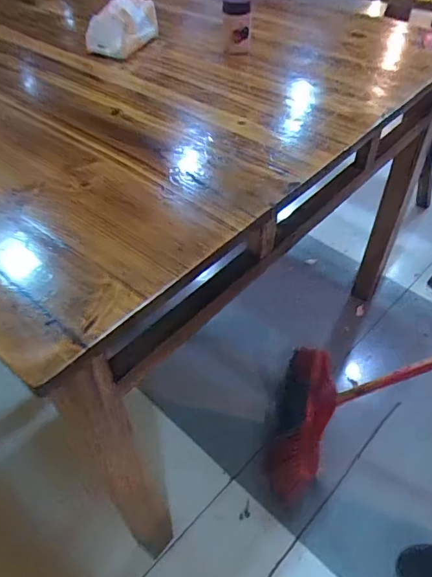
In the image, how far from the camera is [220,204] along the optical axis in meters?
0.505

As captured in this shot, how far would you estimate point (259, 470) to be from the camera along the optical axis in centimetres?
99.9

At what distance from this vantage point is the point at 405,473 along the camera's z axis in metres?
0.998

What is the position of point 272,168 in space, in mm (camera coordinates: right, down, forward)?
(69, -147, 551)

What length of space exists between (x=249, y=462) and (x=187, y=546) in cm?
21.6

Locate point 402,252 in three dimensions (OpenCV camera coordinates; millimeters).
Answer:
(609, -118, 1451)

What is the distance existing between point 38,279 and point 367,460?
870 millimetres

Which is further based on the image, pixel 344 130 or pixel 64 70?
pixel 64 70

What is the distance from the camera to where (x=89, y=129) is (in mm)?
624

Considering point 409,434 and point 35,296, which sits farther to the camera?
point 409,434

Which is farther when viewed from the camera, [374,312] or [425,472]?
[374,312]

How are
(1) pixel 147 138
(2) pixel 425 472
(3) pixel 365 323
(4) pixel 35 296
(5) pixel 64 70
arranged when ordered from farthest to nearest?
1. (3) pixel 365 323
2. (2) pixel 425 472
3. (5) pixel 64 70
4. (1) pixel 147 138
5. (4) pixel 35 296

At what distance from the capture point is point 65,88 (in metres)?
0.714

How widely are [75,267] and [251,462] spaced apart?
0.736 metres

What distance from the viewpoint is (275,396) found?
43.19 inches

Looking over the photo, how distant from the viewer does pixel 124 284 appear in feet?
1.391

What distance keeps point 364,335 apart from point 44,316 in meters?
1.017

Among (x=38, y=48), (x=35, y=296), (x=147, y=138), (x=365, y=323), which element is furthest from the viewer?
(x=365, y=323)

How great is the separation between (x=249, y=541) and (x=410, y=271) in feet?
3.039

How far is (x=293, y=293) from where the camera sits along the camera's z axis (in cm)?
135.2

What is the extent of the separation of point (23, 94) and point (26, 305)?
0.431 meters

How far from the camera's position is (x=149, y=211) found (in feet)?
1.619

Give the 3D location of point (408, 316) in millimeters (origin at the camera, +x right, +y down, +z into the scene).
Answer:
(566, 84, 1303)
